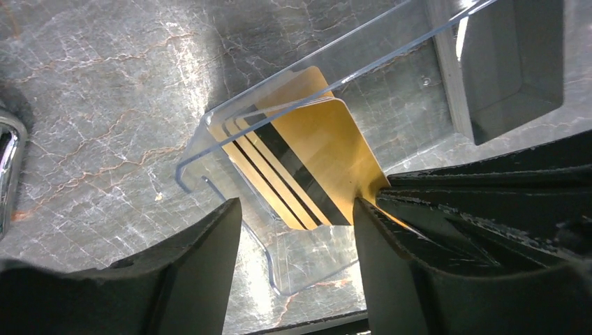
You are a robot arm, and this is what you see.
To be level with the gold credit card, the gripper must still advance 2 cm.
